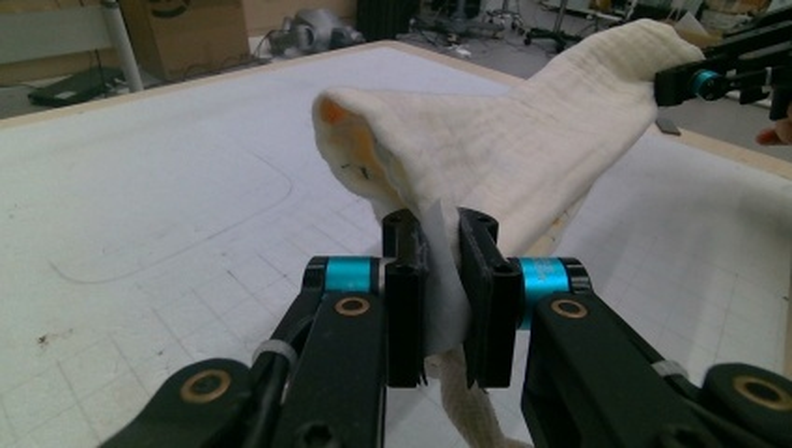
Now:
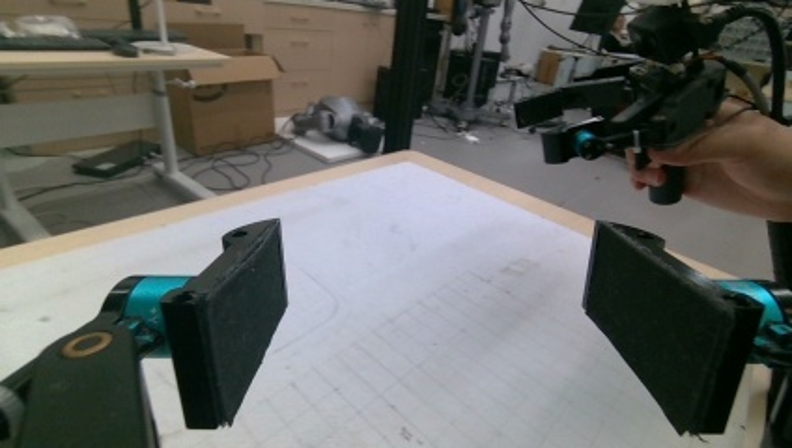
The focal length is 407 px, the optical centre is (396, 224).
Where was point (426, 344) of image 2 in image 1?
hidden
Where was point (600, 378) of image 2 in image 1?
[615, 253]
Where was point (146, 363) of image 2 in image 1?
[38, 255]
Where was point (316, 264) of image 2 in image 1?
[269, 145]
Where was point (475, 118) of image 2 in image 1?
[466, 30]
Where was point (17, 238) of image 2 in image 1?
out of view
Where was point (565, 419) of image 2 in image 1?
hidden
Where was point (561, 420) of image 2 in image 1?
hidden
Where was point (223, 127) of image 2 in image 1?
[191, 48]
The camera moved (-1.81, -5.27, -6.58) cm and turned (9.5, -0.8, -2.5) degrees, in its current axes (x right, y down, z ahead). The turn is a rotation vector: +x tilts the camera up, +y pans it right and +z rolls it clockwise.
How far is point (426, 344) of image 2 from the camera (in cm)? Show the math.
Same point in image 1: hidden, so can't triangulate
Depth by eye ≈ 32.7 cm
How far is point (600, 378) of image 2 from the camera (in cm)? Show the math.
Same point in image 1: (615, 253)
Lens distortion: small
Corrected for the turn = (615, 253) rotated by (-9.5, 0.8, 2.5) degrees = (626, 333)
Shift in y = 333 - 378 = -45 px
Pixels from centre = 333 - 224 = 109 px
Depth = (focal length * move down - pixels from centre * move ahead) / shift = (407 * (-5.27) - 109 * (-6.58)) / (-45) = (-2144.89 - (-717.22)) / (-45) = -1427.67 / (-45) = 31.7 cm
